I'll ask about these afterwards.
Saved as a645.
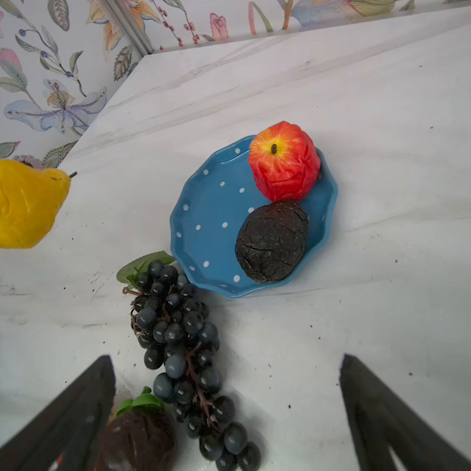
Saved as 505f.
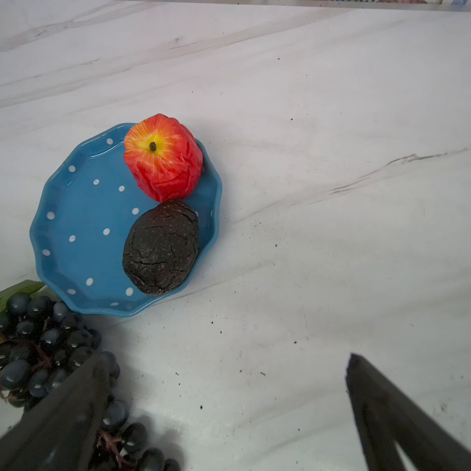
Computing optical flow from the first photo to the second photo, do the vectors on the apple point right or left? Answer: Left
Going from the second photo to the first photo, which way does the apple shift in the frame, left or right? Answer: Right
